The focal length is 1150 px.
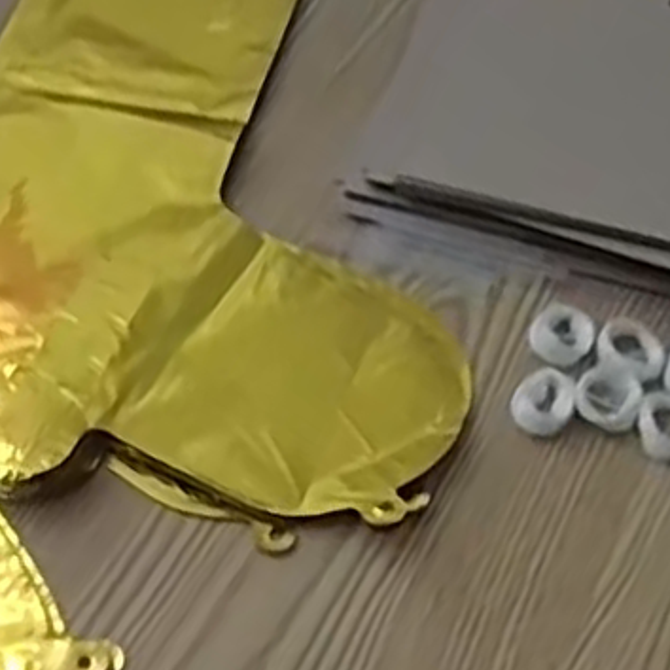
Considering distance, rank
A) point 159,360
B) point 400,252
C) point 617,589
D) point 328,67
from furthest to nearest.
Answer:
point 328,67, point 400,252, point 159,360, point 617,589

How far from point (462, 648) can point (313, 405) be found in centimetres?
10.9

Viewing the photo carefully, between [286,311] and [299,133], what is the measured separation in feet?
0.378

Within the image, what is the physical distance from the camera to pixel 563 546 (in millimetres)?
410

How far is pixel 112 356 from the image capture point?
44.7 cm

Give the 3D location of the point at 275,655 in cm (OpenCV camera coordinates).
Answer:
(-2.0, 10.7, 37.7)

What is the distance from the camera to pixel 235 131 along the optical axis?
0.554 m

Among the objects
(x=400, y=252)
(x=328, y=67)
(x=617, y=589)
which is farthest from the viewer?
(x=328, y=67)

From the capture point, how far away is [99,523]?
0.412m

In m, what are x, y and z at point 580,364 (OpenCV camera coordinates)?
(0.094, 0.012, 0.461)

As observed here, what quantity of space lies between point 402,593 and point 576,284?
163 mm

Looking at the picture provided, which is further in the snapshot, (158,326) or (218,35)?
(218,35)

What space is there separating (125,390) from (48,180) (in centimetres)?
12.6

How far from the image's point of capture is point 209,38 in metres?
0.590

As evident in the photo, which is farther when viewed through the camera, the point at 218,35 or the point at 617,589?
the point at 218,35

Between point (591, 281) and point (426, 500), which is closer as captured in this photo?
point (426, 500)

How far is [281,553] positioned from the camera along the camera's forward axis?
404 millimetres

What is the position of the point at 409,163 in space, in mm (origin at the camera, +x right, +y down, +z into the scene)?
(32, -75, 533)

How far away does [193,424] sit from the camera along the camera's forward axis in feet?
1.417

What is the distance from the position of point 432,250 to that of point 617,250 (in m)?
0.077

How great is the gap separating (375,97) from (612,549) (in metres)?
0.261

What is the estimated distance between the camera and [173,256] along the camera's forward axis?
1.605ft

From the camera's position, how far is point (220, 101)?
1.850 ft
